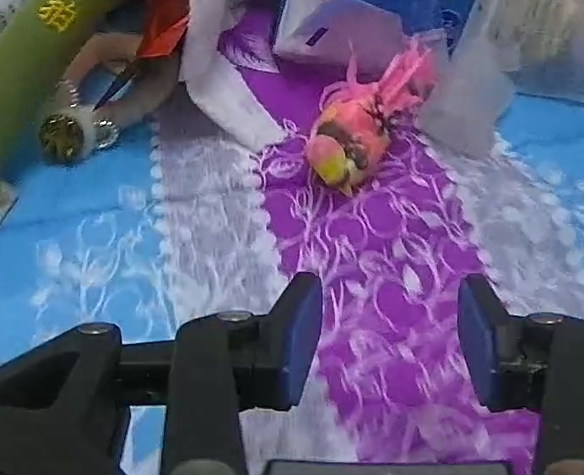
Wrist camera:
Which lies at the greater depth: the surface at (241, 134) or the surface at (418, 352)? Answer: surface at (241, 134)
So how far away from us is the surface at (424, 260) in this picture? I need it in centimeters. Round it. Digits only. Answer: 24
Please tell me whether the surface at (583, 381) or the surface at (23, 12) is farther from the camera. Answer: surface at (23, 12)
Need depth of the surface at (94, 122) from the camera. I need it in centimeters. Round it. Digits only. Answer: 26
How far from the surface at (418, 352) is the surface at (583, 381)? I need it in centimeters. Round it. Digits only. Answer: 14
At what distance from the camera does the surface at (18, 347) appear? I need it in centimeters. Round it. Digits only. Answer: 21
